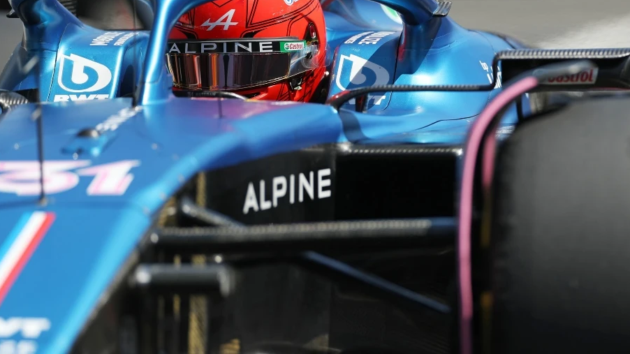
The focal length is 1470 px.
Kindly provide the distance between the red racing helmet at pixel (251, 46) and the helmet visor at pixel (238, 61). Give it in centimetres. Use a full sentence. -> The red racing helmet at pixel (251, 46) and the helmet visor at pixel (238, 61) sit about 3.4 centimetres from each other.
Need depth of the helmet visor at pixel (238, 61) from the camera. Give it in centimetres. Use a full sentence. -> The distance from the camera to the helmet visor at pixel (238, 61) is 238.3 centimetres.
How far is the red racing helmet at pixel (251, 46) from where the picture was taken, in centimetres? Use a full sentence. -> The distance from the camera to the red racing helmet at pixel (251, 46) is 239.3 centimetres.
